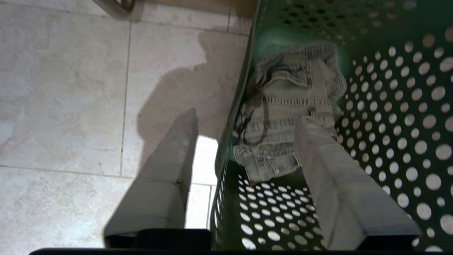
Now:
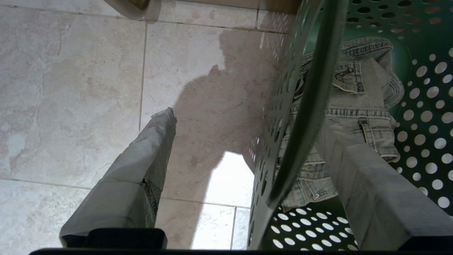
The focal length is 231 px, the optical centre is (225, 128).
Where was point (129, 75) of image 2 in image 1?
[114, 69]
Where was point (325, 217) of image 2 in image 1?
[285, 190]
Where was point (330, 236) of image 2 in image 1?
[287, 203]
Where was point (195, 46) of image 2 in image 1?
[175, 45]
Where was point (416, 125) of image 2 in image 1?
[354, 113]
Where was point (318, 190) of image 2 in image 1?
[278, 166]
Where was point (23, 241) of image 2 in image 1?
[11, 223]
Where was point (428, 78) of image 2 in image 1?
[362, 76]
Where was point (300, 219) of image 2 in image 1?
[264, 191]
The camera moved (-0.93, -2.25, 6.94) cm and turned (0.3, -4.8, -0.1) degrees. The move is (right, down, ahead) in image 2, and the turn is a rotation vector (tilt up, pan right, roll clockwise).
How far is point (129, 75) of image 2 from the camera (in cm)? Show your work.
In image 1: (114, 69)
Lens distortion: small
Corrected for the turn = (114, 69) rotated by (-0.3, 4.8, 0.1) degrees = (137, 72)
Parallax in x = 137 - 129 = 8 px, too small to triangulate
Estimated depth ≈ 46.0 cm
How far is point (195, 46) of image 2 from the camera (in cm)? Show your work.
In image 1: (175, 45)
Lens distortion: small
Corrected for the turn = (175, 45) rotated by (-0.3, 4.8, 0.1) degrees = (195, 47)
Parallax in y = 47 - 46 = 1 px, too small to triangulate
Estimated depth ≈ 44.8 cm
